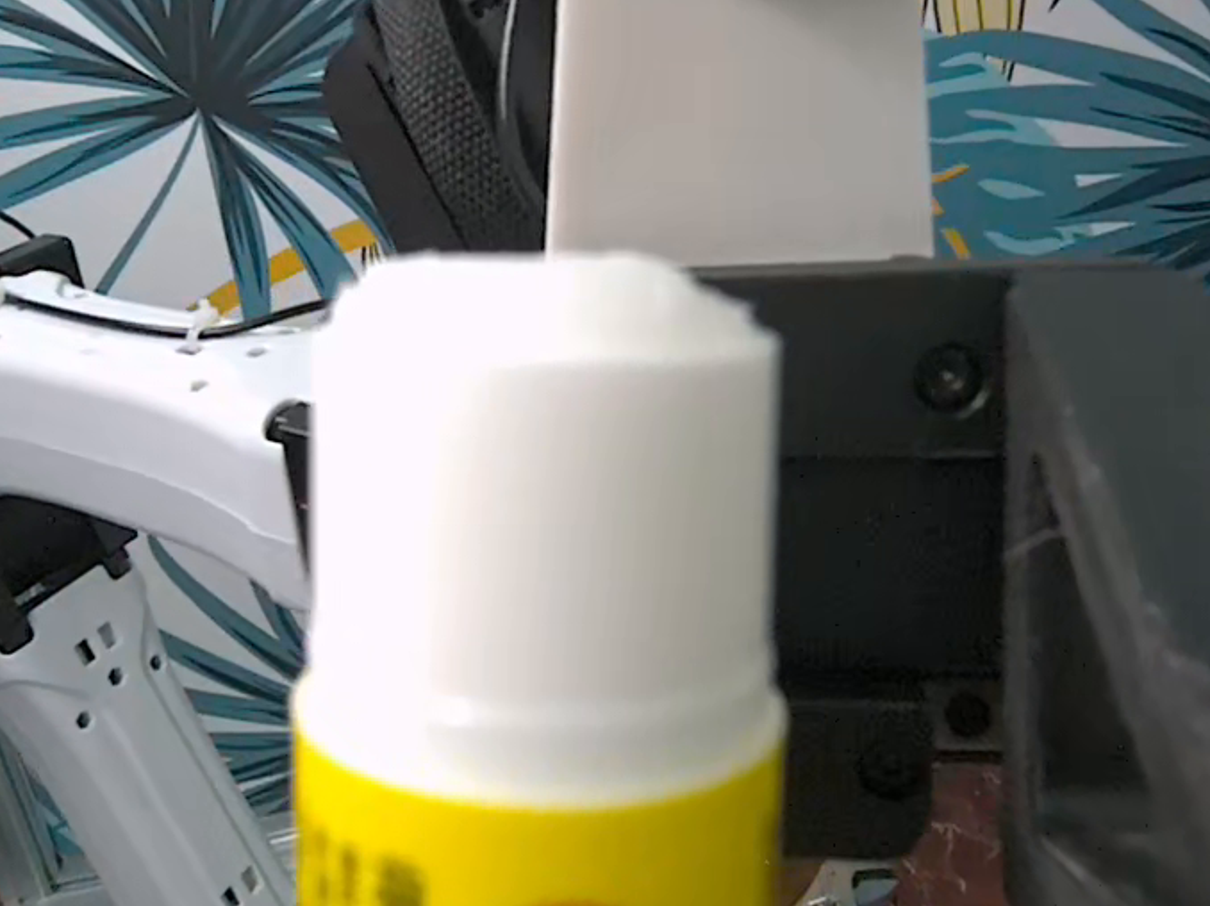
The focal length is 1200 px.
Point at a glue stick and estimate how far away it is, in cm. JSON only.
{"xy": [532, 712], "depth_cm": 4.7}
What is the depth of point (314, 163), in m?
0.69
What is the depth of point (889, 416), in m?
0.14
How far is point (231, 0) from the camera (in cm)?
65.8
